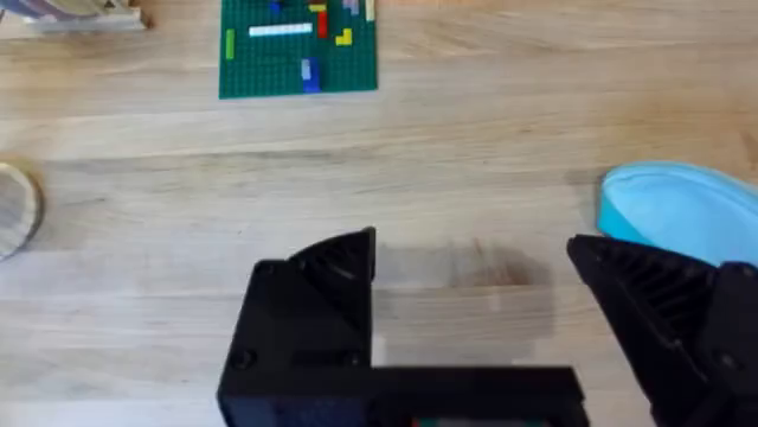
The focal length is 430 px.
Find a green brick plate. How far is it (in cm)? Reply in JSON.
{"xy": [300, 44], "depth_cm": 44.7}
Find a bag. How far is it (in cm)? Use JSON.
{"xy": [675, 214], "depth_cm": 33.8}
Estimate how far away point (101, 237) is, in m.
0.423
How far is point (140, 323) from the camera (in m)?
0.401
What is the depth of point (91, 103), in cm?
45.4
